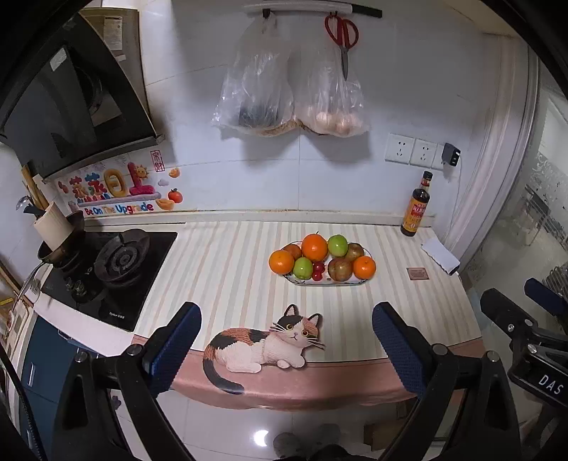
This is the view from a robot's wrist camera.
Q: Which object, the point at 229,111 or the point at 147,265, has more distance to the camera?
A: The point at 147,265 is the more distant one.
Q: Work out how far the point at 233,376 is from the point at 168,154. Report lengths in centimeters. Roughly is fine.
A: 66 centimeters
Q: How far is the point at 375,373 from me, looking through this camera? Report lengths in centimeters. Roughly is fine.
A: The depth is 39 centimeters.
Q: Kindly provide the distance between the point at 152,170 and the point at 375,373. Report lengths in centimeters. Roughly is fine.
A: Estimated: 89 centimeters.
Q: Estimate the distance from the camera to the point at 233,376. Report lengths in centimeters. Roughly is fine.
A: It's roughly 40 centimeters from the lens.
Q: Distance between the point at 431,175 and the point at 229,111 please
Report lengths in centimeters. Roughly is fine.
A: roughly 60 centimeters
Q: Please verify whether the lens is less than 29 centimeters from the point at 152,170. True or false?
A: False.
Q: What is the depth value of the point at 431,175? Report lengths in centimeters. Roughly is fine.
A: Roughly 55 centimeters.
